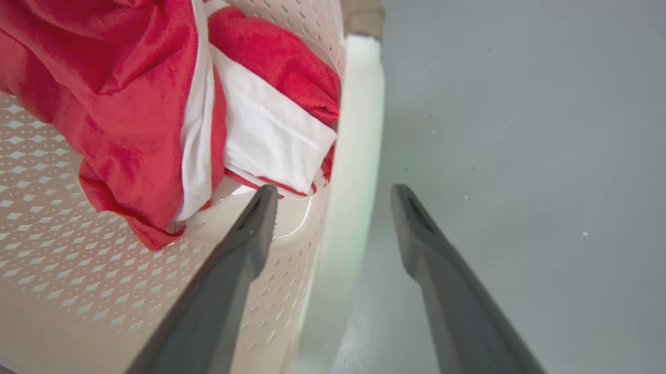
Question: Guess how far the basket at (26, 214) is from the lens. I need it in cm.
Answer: 21.8 centimetres.

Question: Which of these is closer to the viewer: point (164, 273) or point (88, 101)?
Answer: Point (88, 101).

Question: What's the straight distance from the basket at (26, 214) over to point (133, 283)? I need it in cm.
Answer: 10.8 centimetres.

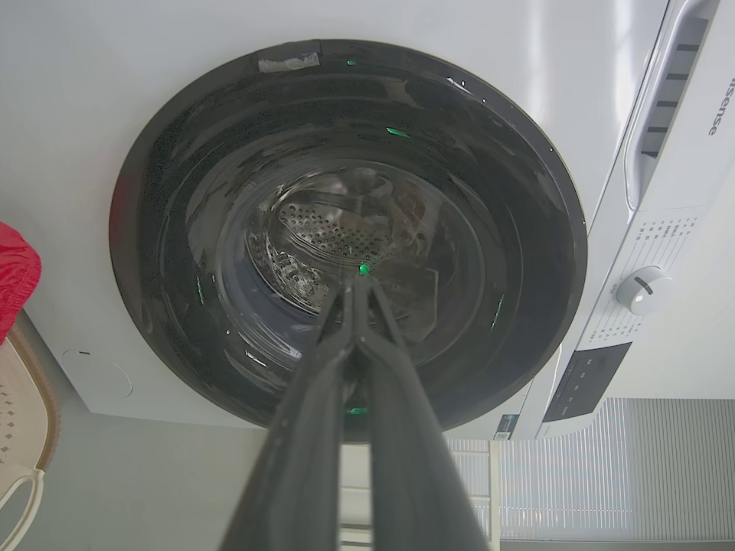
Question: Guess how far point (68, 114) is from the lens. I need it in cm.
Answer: 35.1 centimetres.

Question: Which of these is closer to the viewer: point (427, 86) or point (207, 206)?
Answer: Point (427, 86).

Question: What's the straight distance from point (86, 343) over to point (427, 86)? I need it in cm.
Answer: 56.0 centimetres.

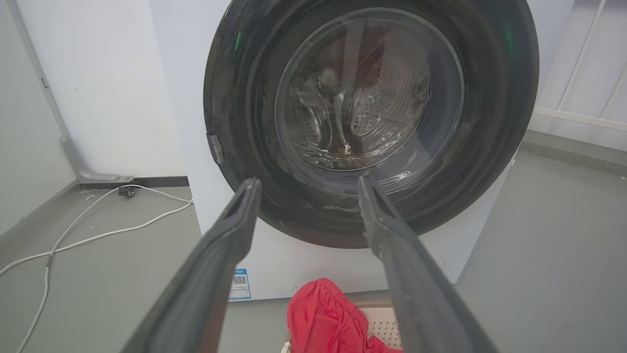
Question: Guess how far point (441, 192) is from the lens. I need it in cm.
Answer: 45.3 centimetres.

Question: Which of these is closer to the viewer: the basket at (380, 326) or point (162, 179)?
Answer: The basket at (380, 326).

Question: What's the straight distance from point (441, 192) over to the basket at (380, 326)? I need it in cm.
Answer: 29.3 centimetres.

